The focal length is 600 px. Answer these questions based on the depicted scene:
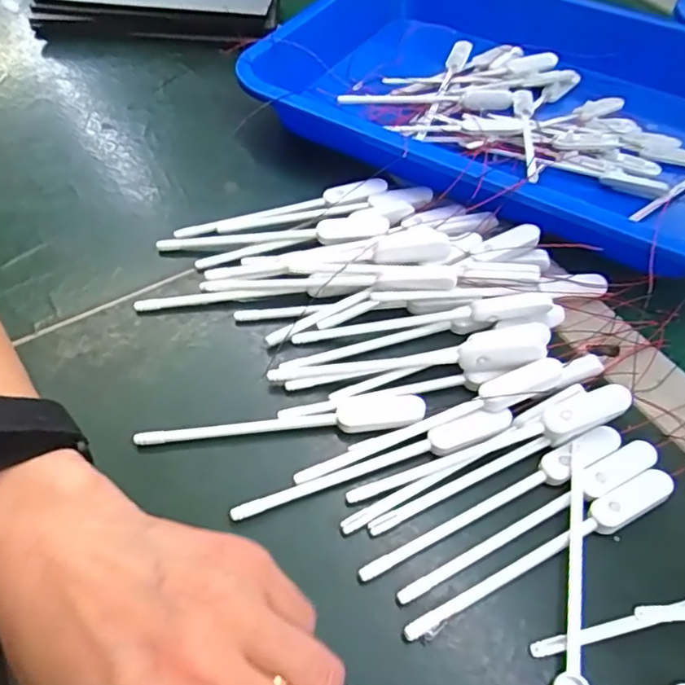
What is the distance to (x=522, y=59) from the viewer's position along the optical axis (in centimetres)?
48.9

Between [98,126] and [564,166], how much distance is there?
0.35 meters

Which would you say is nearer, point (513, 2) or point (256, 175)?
point (256, 175)

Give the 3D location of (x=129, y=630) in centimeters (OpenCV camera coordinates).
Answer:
(-6.5, 8.8, 18.3)

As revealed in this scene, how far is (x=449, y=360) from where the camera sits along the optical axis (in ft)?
1.04

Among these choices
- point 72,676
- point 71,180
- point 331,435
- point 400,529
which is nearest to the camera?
point 72,676

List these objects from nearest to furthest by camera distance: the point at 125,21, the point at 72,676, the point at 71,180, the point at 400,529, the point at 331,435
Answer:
the point at 72,676 → the point at 400,529 → the point at 331,435 → the point at 71,180 → the point at 125,21

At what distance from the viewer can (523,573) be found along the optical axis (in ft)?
0.87

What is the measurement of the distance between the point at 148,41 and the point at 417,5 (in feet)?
0.79

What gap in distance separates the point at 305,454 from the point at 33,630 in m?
0.14

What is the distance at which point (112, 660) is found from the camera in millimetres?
177

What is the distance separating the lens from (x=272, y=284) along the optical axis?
0.35 meters

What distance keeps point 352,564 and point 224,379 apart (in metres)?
0.12

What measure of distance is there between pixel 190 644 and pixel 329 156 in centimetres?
34.9

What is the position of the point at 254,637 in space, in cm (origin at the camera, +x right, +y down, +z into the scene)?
(-2.8, 9.3, 18.9)

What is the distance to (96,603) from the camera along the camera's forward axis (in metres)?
0.19

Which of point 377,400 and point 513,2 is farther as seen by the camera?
point 513,2

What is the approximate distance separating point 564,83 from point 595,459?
32.9cm

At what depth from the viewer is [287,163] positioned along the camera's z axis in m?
0.43

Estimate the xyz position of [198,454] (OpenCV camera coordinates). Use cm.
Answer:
(-7.2, 5.6, 30.0)

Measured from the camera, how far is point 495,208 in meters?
0.37

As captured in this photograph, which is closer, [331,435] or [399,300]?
[331,435]

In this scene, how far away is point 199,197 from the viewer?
1.342 feet
